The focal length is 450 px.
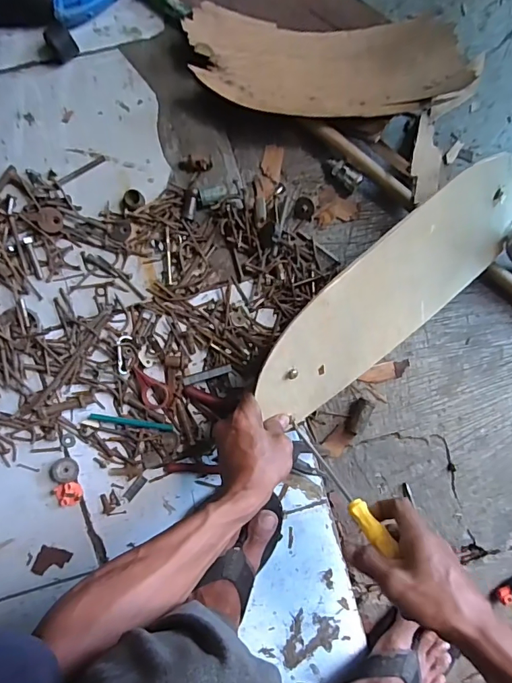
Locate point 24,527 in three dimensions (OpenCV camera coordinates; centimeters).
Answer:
(-28.2, 23.0, 51.0)

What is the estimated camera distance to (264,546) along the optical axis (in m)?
0.51

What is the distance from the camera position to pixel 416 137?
616 millimetres

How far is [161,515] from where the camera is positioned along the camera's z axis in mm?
524

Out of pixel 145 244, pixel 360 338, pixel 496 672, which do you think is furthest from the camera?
pixel 145 244

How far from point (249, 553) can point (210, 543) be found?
5.54 inches

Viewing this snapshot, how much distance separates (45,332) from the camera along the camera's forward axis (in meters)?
0.53

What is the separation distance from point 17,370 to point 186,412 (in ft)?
0.67

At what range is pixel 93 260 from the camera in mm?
551

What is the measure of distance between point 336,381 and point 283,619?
0.31 meters

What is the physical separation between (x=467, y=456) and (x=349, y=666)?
316mm

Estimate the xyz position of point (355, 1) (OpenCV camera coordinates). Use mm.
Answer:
(122, -409, 631)

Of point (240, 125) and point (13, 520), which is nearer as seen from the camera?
point (13, 520)

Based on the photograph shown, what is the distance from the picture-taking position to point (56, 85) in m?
0.57

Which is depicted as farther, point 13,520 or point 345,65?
point 345,65

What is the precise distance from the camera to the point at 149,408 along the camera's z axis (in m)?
0.53

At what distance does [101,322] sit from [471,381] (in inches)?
18.91

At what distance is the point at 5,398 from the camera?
522 millimetres

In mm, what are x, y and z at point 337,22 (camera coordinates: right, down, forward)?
(101, -382, 625)

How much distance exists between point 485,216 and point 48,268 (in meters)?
0.50

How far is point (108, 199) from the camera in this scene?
56.1cm

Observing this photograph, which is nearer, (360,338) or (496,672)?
(496,672)

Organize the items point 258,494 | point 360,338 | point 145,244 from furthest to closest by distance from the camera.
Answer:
1. point 145,244
2. point 360,338
3. point 258,494
